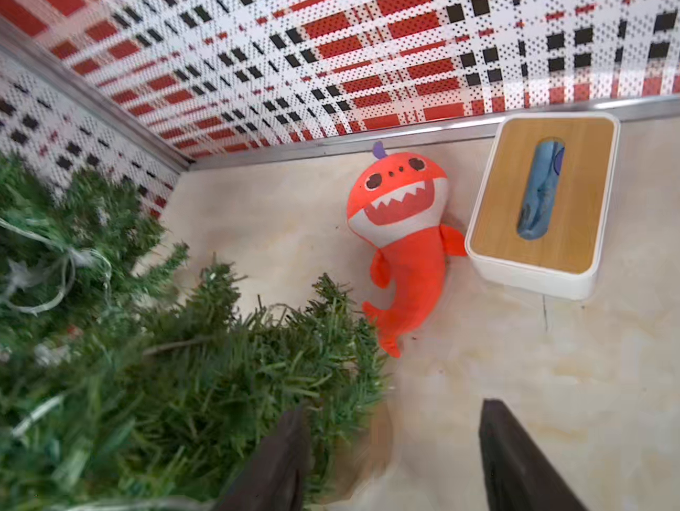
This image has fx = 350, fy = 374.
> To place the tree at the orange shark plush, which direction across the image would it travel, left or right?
Right
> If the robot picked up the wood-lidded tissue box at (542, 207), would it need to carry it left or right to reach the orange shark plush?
Left
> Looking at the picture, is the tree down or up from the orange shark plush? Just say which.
Down
